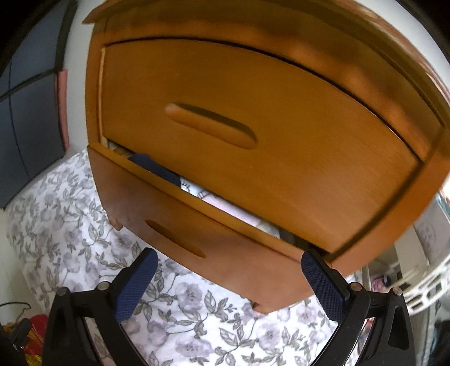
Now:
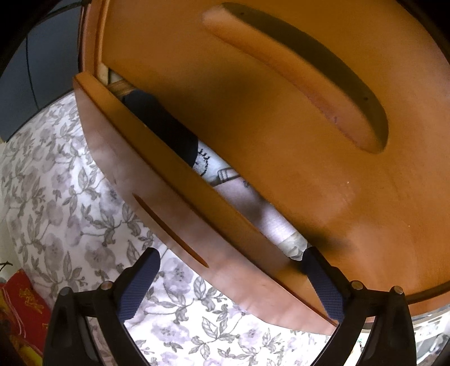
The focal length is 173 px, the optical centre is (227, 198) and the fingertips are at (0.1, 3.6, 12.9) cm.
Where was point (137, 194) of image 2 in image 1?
[150, 218]
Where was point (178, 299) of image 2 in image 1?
[193, 315]
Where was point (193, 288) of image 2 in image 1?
[204, 304]
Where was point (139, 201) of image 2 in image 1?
[152, 224]
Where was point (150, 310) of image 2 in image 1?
[171, 330]
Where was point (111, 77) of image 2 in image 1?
[109, 146]
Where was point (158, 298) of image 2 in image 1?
[176, 318]
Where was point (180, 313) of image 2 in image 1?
[198, 328]
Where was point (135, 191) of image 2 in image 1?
[148, 217]
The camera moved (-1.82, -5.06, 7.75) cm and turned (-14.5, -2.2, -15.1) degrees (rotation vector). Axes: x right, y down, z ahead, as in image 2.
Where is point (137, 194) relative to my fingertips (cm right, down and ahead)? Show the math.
In image 1: (150, 218)
Lens distortion: noticeable, but triangulation still works here
Without the rotation = (150, 218) rotated by (14.5, 2.2, 15.1) degrees = (160, 154)
Parallax in y = 154 - 194 = -40 px
Pixels from centre = 154 - 198 = -44 px
Depth = (focal length * move down - pixels from centre * move ahead) / parallax = (173 * (-5.06) - (-44) * 7.75) / (-40) = (-875.38 - (-341)) / (-40) = -534.38 / (-40) = 13.4 cm
Right of the camera: about -7.7 cm
Down from the camera: about -0.3 cm
From the fingertips = (right, down, depth) - fingertips = (-7.7, -0.3, 13.4) - (0.1, 3.6, 12.9) = (-7.8, -3.9, 0.5) cm
If I closed now, would that point be between the fingertips? no
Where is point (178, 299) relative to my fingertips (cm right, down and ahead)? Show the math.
In image 1: (193, 315)
Lens distortion: too large to triangulate
Depth by eye: about 28.2 cm
Right of the camera: about -9.6 cm
Down from the camera: about 19.4 cm
From the fingertips = (right, down, depth) - fingertips = (-9.6, 19.4, 28.2) - (0.1, 3.6, 12.9) = (-9.7, 15.8, 15.3) cm
If I closed now, would that point be between the fingertips? no
